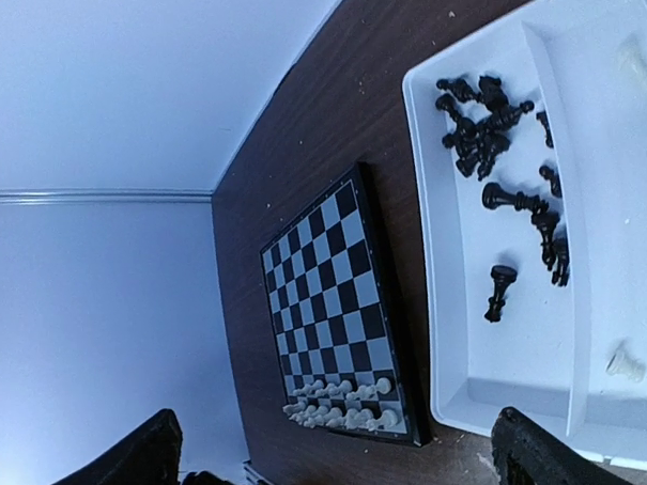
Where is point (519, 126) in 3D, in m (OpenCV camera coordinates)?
(0.133, -0.080, 0.215)

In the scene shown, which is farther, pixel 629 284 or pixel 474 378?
pixel 474 378

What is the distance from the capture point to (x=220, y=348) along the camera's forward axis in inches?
33.61

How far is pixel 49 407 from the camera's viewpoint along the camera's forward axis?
1.993 ft

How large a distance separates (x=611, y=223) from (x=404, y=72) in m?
0.231

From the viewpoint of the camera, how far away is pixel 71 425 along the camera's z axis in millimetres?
620

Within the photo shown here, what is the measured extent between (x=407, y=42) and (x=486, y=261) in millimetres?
220

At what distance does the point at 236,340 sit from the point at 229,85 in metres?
0.521

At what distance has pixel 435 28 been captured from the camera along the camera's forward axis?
276 millimetres

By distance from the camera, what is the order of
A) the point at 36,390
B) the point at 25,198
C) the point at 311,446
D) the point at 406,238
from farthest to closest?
the point at 25,198
the point at 36,390
the point at 311,446
the point at 406,238

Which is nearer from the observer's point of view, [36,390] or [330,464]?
[330,464]

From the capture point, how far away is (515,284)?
22.4 cm

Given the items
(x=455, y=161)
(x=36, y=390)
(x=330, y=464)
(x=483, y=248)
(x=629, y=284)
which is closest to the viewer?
(x=629, y=284)

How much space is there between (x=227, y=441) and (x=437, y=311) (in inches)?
30.09

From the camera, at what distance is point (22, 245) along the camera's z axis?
0.682 m

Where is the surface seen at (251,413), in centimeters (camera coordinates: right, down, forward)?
(-15.6, 36.9, 71.4)

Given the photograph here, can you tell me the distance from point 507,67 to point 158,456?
0.289 metres

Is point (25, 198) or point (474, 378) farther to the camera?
point (25, 198)

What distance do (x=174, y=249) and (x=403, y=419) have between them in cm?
75.0

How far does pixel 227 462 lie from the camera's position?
76.9cm

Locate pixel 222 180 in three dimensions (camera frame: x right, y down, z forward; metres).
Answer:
(-0.238, -0.148, 0.829)

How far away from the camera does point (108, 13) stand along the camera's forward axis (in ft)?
1.182

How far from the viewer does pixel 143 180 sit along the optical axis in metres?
0.813
